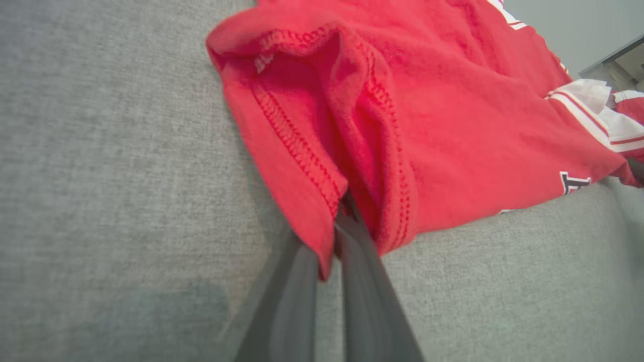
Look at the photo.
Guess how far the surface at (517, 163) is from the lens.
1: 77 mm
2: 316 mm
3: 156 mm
3
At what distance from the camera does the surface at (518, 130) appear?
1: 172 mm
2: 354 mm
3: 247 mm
1
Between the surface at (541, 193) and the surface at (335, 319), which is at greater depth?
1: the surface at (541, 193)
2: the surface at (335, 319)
1
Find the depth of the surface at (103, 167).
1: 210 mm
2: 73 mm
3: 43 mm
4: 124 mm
2
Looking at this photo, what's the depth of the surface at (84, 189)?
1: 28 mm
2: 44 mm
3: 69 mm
3
